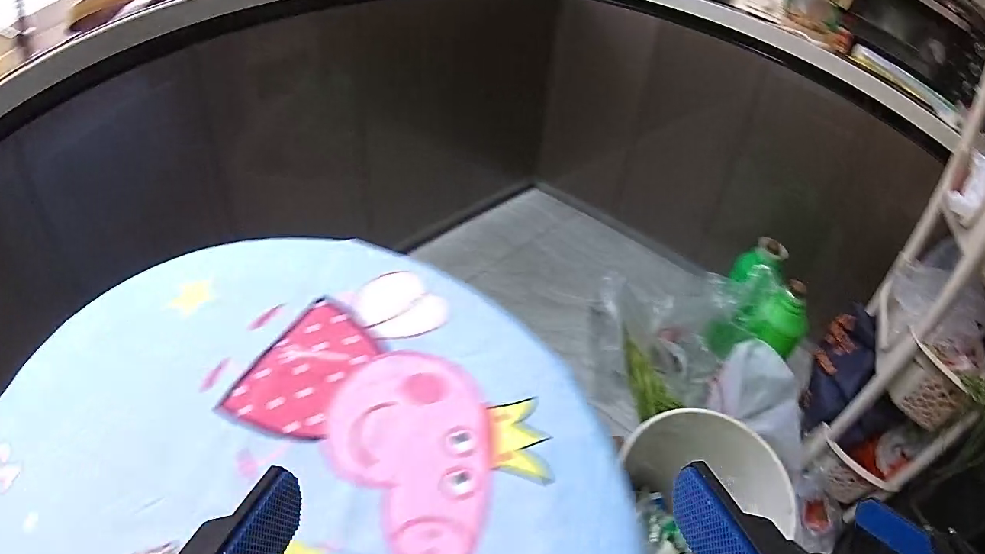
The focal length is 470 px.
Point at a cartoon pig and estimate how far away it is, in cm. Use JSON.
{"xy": [410, 432], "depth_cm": 29.9}
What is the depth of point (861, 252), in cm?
91.5
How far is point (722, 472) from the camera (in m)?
0.47
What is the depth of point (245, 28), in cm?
58.9
